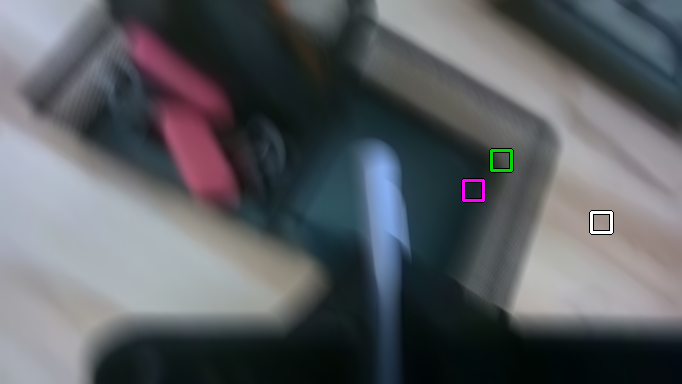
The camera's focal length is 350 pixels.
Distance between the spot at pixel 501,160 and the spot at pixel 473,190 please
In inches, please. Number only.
0.9

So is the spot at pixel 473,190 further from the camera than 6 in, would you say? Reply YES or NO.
YES

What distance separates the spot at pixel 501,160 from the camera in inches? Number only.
8.0

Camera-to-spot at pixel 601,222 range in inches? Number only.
8.6

